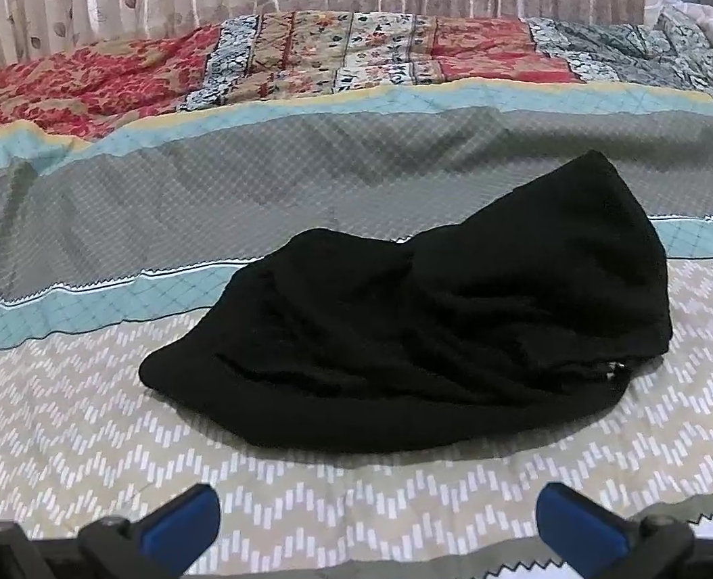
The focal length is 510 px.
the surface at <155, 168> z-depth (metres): 0.67
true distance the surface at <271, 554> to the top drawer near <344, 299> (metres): no top drawer in this image
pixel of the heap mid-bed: <55, 421>
